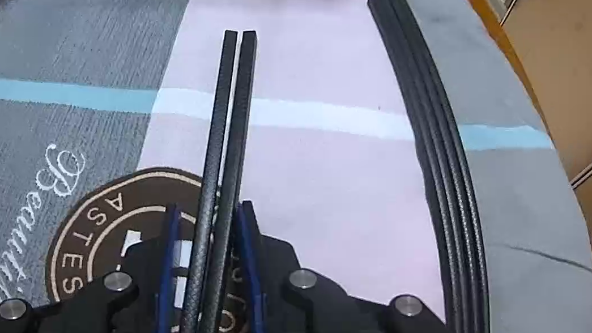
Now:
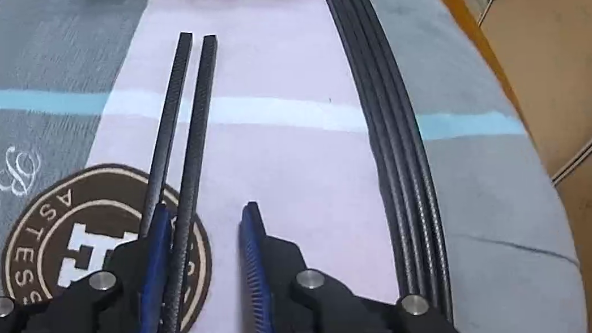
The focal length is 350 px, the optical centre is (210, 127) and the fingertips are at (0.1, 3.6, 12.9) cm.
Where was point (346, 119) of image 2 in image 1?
[395, 127]
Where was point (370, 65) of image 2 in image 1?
[414, 73]
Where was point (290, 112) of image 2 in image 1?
[340, 117]
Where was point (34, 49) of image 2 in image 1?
[71, 40]
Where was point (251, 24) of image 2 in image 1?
[297, 24]
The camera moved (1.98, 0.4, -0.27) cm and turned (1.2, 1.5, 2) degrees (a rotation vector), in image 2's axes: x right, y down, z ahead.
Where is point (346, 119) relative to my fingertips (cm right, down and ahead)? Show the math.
Same point in image 1: (395, 127)
Lens distortion: too large to triangulate
Depth ≈ 15.3 cm
Right of the camera ≈ 6.3 cm
Down from the camera ≈ -0.4 cm
From the fingertips = (right, down, depth) − fingertips = (6.3, -0.4, 15.3) − (0.1, 3.6, 12.9) = (6.2, -4.0, 2.4) cm
Would closing now pinch that exact spot? no
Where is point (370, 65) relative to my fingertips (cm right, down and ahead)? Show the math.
Same point in image 1: (414, 73)
Lens distortion: too large to triangulate
Depth ≈ 17.2 cm
Right of the camera ≈ 8.6 cm
Down from the camera ≈ -3.3 cm
From the fingertips = (right, down, depth) − fingertips = (8.6, -3.3, 17.2) − (0.1, 3.6, 12.9) = (8.5, -6.9, 4.3) cm
Would closing now pinch that exact spot? no
